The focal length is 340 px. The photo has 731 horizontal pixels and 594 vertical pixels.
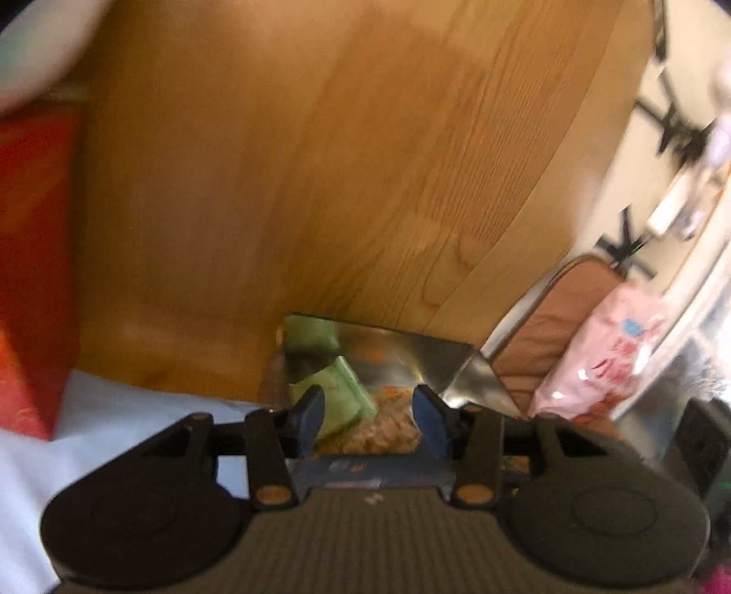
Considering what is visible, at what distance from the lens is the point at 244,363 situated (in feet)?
0.882

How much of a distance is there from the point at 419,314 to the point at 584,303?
8.38 inches

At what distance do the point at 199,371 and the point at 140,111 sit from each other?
0.202 meters

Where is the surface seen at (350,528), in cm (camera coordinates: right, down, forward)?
(-0.4, 3.7, 5.0)

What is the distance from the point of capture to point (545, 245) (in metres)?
0.279

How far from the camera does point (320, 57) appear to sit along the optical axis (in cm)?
15.0

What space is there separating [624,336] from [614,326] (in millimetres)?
19

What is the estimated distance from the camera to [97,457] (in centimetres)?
15.7

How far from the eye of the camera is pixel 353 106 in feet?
0.572

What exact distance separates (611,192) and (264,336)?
37.4 centimetres

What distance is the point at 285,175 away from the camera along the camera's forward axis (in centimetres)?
19.3

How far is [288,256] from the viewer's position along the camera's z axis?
23.2 cm

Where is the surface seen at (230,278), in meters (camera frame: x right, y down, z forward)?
(-0.103, -0.026, 0.229)

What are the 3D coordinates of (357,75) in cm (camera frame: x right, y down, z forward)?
(-0.9, -13.8, 16.2)

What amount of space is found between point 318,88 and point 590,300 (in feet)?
1.190

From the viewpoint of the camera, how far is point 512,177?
0.740ft

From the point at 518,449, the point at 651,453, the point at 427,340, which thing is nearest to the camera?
the point at 518,449

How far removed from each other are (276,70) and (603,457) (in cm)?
22.0

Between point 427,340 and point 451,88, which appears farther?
point 427,340

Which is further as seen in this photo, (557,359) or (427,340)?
(557,359)

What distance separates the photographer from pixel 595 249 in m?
0.329

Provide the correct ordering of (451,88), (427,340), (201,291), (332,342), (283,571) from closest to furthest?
(283,571), (451,88), (201,291), (332,342), (427,340)

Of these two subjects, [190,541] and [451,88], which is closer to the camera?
[190,541]
